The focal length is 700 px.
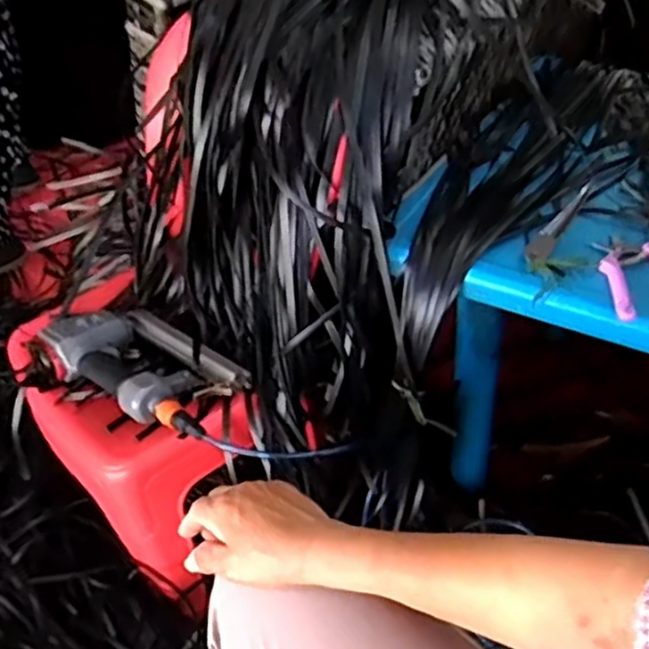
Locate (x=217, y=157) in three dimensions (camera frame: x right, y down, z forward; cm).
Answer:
(-11.7, -18.7, 83.9)

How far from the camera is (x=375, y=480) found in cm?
92.2

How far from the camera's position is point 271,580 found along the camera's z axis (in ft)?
1.647

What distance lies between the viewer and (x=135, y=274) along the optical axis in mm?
998

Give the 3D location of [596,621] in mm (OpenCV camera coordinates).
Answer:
(164, 180, 391)

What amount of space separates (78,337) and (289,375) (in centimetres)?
27.0

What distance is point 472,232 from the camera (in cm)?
76.7

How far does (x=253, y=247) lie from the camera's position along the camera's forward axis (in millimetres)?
856

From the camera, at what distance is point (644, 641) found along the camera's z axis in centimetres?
33.8

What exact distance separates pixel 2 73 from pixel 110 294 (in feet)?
2.399

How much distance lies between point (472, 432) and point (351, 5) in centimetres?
55.9

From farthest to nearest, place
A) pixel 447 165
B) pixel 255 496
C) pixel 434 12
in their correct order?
1. pixel 447 165
2. pixel 434 12
3. pixel 255 496

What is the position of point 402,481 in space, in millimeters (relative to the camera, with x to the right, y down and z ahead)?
(109, 218, 941)

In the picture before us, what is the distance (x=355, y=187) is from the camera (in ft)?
2.398

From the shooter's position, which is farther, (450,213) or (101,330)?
(101,330)

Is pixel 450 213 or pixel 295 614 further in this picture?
pixel 450 213

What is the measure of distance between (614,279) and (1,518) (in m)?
0.920

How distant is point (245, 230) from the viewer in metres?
0.854

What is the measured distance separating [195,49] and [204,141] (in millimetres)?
97

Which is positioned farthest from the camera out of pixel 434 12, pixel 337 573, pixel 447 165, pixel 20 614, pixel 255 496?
pixel 20 614

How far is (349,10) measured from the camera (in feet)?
2.447

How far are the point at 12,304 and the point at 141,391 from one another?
0.806 m

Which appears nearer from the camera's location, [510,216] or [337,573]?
[337,573]
